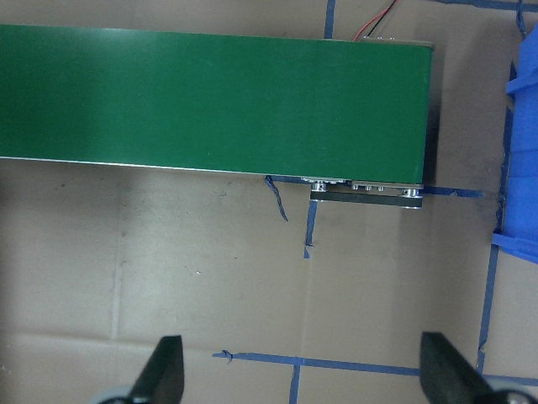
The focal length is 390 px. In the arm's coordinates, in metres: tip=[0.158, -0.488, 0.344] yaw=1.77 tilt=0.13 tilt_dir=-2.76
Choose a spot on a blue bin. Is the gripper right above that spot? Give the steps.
Blue bin: pixel (518, 240)
Where the gripper would land: (287, 249)
Offset right in the picture: about 0.264 m
Offset up in the picture: about 0.013 m
Picture right, in the arm's axes = (cos(yaw), sin(yaw)) = (cos(1.77), sin(1.77)) = (-0.198, 0.980)
Picture up, in the arm's axes = (-sin(yaw), cos(yaw)) = (-0.980, -0.198)
Move = offset right * picture right + offset up * picture up = 0.264 * (-0.198, 0.980) + 0.013 * (-0.980, -0.198) = (-0.065, 0.256) m
Goal = tip + move = (0.158, -0.488) + (-0.065, 0.256) = (0.093, -0.232) m
Length of the move = sqrt((-0.065)^2 + 0.256^2) = 0.264 m
Lined up (within 0.02 m)? 0.264 >= 0.02, so no
